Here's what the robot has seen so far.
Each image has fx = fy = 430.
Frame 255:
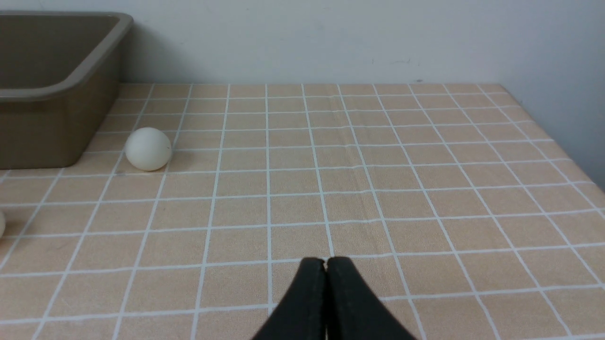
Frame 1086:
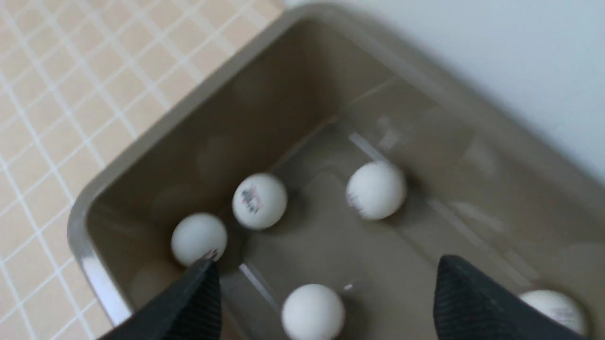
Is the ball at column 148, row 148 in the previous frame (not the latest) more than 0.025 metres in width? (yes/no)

Yes.

